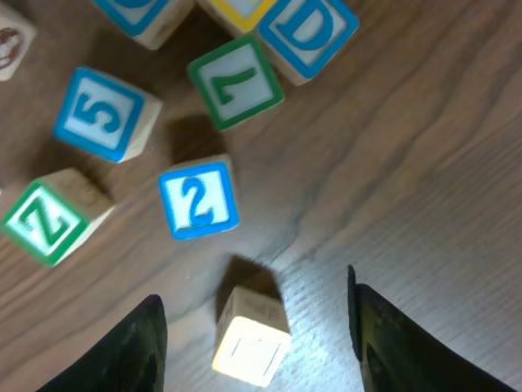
> The cube at (61,210) and the yellow-edged block at (255,338), which one is more close to the robot fingers?
The yellow-edged block.
